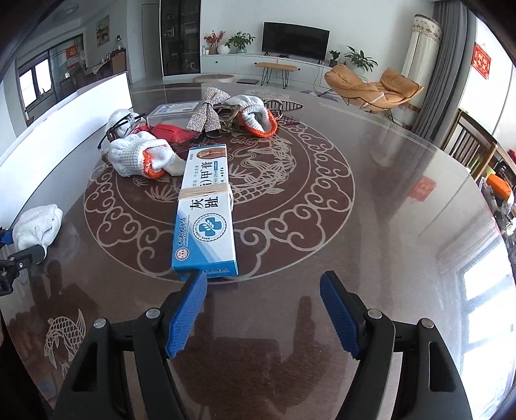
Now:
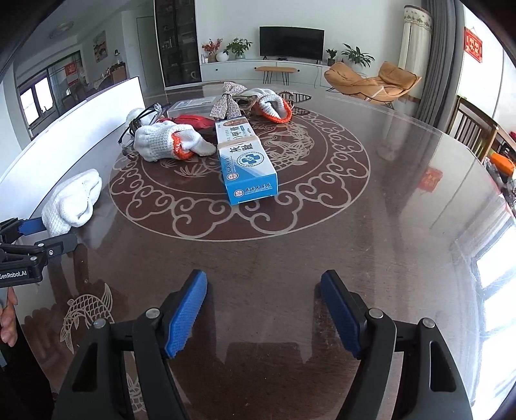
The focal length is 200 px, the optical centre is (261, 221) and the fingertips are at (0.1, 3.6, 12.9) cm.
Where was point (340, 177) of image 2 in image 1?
[318, 210]
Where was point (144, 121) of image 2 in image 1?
[119, 132]
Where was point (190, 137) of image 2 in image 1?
[161, 155]
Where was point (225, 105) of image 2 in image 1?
[204, 117]
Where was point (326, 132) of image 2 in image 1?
[312, 151]
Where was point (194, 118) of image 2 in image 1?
[171, 130]
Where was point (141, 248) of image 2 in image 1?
[109, 278]
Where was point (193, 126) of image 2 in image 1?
[168, 139]
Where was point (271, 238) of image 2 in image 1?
[230, 283]
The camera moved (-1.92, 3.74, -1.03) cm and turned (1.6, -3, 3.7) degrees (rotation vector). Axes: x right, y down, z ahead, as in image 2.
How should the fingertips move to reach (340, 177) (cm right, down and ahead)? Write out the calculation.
In image 1: (318, 210)
Lens distortion: too large to triangulate
Depth by eye ≈ 19.3 cm
Right of the camera ≈ 8.3 cm
Down from the camera ≈ -4.6 cm
Offset = (right, down, depth) - fingertips = (8.3, -4.6, 19.3) - (0.1, 3.6, 12.9) = (8.2, -8.2, 6.4) cm
Between the fingers? no
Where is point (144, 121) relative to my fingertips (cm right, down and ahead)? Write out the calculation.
In image 1: (119, 132)
Lens distortion: too large to triangulate
Depth by eye ≈ 22.3 cm
Right of the camera ≈ -16.6 cm
Down from the camera ≈ -14.2 cm
Offset = (right, down, depth) - fingertips = (-16.6, -14.2, 22.3) - (0.1, 3.6, 12.9) = (-16.7, -17.8, 9.4) cm
Between the fingers? no
